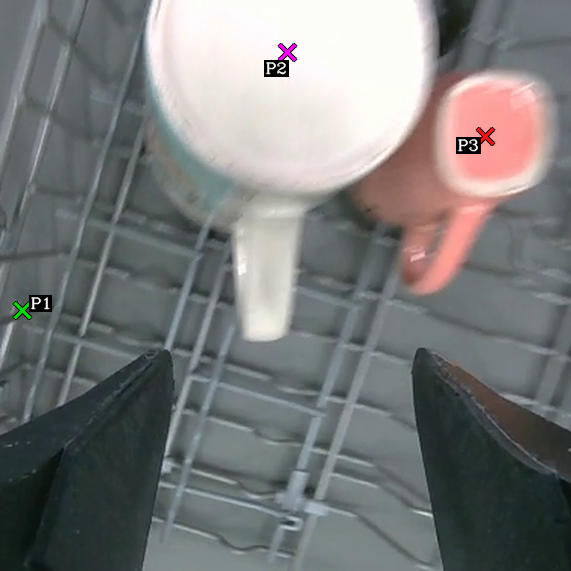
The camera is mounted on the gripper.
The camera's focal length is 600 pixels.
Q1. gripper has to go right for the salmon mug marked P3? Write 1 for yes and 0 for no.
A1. 1

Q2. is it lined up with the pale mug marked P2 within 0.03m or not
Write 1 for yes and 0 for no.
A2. 0

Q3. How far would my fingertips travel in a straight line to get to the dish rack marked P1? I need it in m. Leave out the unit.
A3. 0.193

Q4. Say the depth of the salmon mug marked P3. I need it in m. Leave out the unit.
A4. 0.213

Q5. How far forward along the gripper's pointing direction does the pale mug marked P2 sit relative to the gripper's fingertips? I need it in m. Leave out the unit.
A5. 0.062

